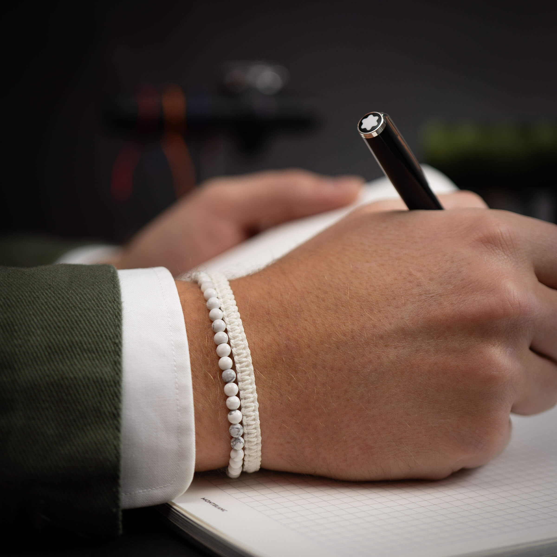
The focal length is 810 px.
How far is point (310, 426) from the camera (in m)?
0.274
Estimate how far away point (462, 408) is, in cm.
27.3
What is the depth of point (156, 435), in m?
0.257
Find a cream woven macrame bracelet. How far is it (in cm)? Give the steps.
Position in the image: (241, 372)
Edge pixels: (216, 273), (253, 471)
Span in pixels = √((253 − 216)² + (471 − 273)²) = 201 px
Actual span ≈ 6.7 cm
Distance from the camera = focal length × actual span ÷ span in pixels = 810 × 6.7 ÷ 201 = 27.0 cm
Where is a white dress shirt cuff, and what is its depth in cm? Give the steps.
Position in the image: (155, 390)
Edge pixels: (151, 268), (158, 502)
Span in pixels = √((158 − 151)² + (502 − 268)²) = 234 px
Actual span ≈ 7.5 cm
Distance from the camera = focal length × actual span ÷ span in pixels = 810 × 7.5 ÷ 234 = 26.0 cm
